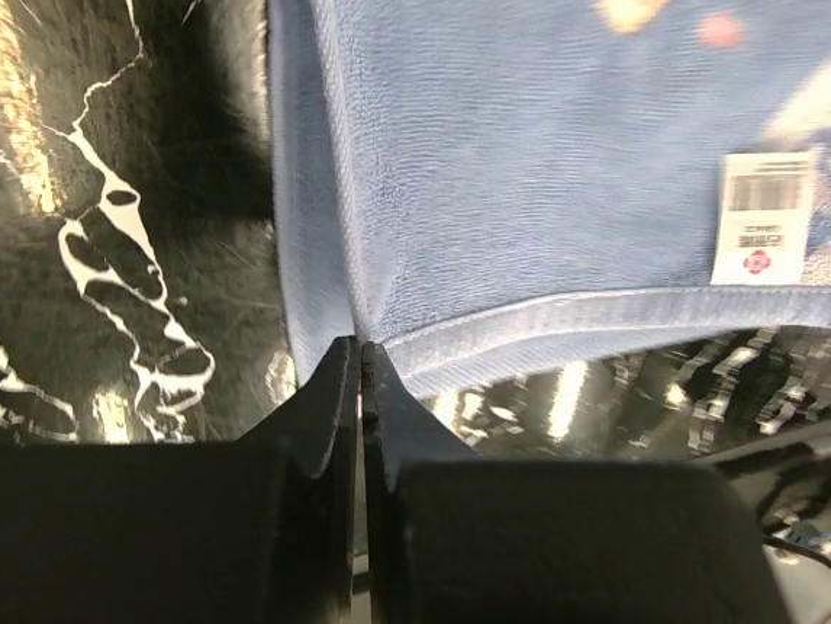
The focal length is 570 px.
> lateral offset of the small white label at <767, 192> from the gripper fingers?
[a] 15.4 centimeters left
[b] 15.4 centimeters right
b
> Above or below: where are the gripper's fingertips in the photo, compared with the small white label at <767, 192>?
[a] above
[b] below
b
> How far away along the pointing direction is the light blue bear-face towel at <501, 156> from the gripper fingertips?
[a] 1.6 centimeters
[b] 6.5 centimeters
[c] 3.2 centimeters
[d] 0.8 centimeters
b
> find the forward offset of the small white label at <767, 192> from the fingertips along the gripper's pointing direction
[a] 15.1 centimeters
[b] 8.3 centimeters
b
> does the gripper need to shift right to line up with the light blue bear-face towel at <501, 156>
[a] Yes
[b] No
a
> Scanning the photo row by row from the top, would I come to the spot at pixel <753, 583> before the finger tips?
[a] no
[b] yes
a
